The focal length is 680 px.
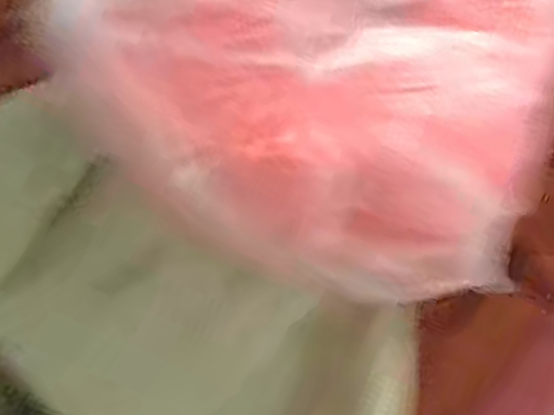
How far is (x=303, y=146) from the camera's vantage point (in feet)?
1.13

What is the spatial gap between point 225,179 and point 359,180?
0.228 ft

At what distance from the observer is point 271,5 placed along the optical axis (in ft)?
1.10

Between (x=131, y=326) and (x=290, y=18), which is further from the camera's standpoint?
(x=131, y=326)

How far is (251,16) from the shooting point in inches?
12.95

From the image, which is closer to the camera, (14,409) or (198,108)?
(198,108)

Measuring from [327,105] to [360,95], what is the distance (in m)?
0.02

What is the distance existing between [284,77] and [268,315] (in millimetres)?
154

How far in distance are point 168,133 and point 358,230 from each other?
0.11 meters

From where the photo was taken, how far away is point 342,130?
336 millimetres

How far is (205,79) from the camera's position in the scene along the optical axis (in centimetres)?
34.2

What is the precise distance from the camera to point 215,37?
333mm

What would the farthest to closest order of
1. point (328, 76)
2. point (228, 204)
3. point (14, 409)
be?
point (14, 409), point (228, 204), point (328, 76)

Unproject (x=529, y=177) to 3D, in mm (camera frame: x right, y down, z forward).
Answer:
(142, -17, 366)

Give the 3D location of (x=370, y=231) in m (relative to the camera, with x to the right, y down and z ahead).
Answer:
(0.049, 0.012, 0.351)

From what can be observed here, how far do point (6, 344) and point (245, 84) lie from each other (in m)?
0.22

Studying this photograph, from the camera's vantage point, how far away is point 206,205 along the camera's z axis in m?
0.37

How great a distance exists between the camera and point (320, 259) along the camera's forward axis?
350 mm

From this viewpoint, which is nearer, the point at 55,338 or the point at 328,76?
the point at 328,76

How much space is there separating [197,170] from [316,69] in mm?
82

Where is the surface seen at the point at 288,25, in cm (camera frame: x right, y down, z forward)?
(0.6, -8.9, 33.1)

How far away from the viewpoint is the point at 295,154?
1.132 ft

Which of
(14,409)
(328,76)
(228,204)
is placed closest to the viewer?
(328,76)
